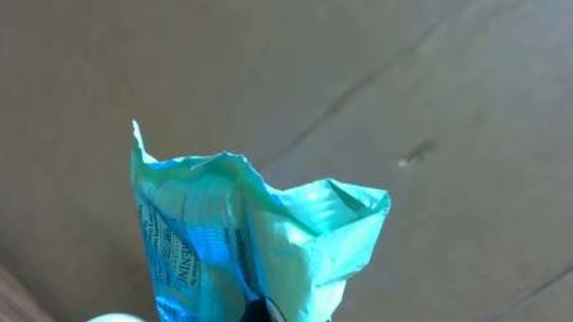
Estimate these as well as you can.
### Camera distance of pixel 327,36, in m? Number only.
0.208

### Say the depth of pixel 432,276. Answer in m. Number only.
0.220

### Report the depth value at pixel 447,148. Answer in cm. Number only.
20.8

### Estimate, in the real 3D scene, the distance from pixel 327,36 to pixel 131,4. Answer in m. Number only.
0.106

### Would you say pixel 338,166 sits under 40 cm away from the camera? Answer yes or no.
yes

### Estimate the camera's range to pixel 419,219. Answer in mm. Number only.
216

